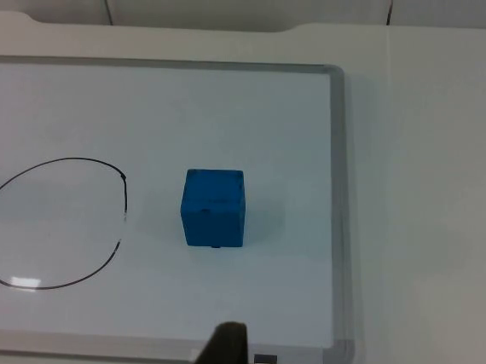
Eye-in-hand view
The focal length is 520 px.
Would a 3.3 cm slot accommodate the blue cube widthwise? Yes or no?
no
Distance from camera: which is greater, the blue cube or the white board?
white board
